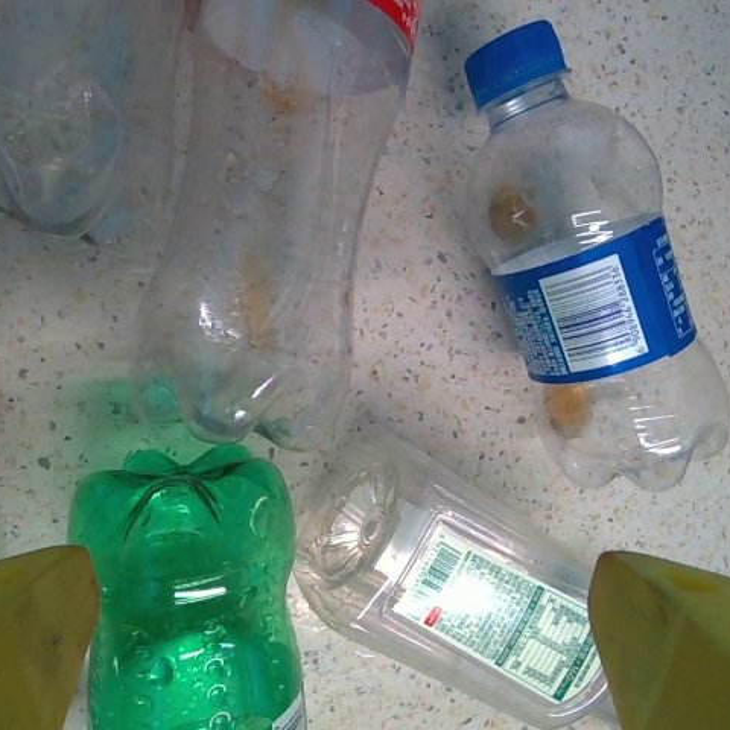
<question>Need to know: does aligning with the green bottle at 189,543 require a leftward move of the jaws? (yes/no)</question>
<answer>Yes.</answer>
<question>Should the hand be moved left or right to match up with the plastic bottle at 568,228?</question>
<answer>For the plastic bottle at 568,228, it's right.</answer>
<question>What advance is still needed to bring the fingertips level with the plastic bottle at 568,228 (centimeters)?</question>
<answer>Around 11.6 centimeters to go.</answer>
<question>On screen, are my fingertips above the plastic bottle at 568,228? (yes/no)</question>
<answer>No.</answer>
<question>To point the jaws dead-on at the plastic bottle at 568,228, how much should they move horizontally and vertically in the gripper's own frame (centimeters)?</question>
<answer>Move 7.0 centimeters to the right and 2.7 centimeters up.</answer>
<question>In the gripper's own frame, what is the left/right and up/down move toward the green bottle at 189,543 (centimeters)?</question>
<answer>To center the green bottle at 189,543 on the tool axis, the gripper moves 3.8 centimeters to the left and 3.4 centimeters down.</answer>
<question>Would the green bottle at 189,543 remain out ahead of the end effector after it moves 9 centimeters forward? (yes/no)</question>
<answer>No.</answer>
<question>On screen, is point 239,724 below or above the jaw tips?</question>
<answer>In the frame, point 239,724 is below the jaw tips.</answer>
